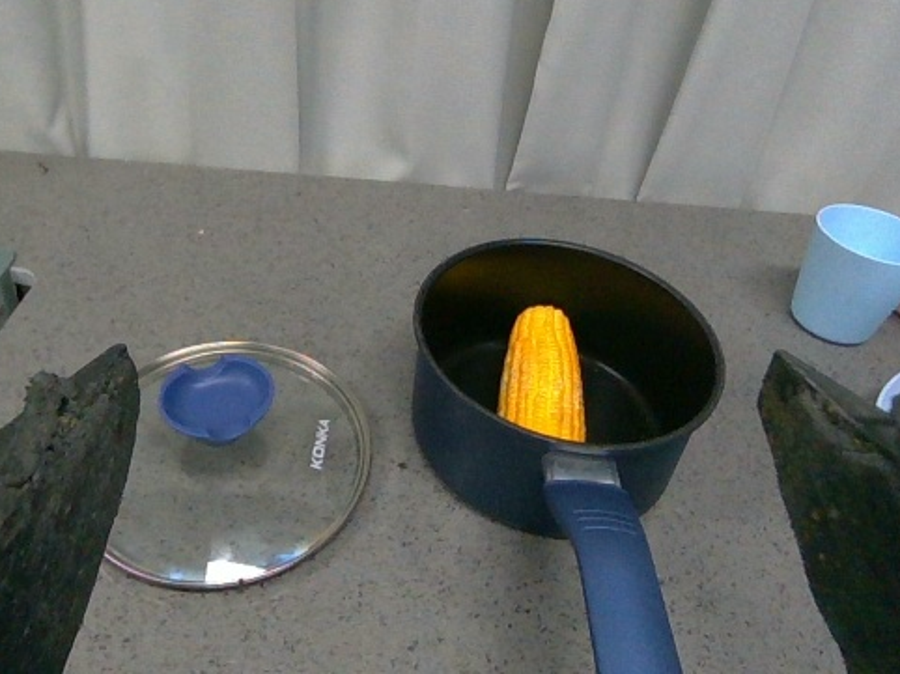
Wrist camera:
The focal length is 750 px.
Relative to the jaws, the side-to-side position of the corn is 0.084 m right.
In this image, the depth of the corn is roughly 0.412 m.
